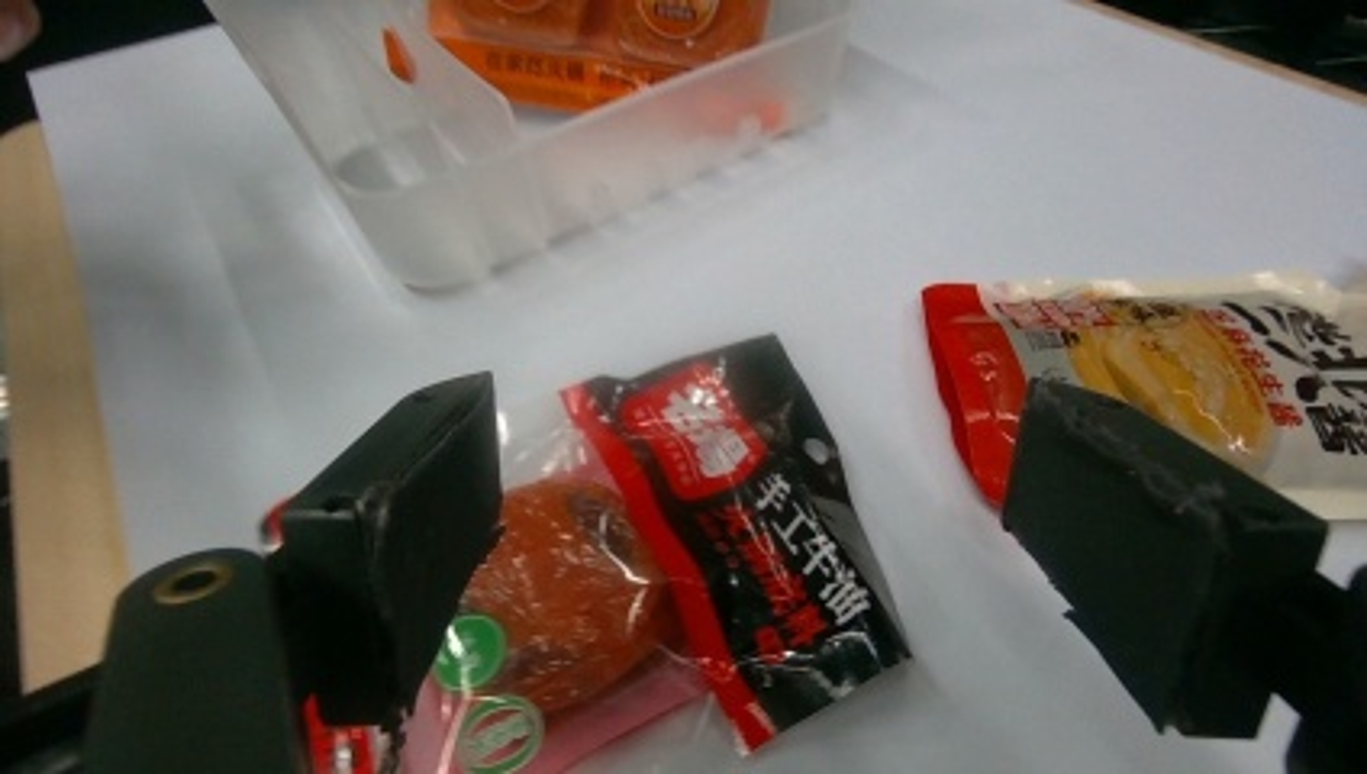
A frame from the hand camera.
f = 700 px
camera-to-red-black packet near column 704, row 430 distance: 0.21 m
the red-black packet near column 704, row 430 longest visible dimension: 0.10 m
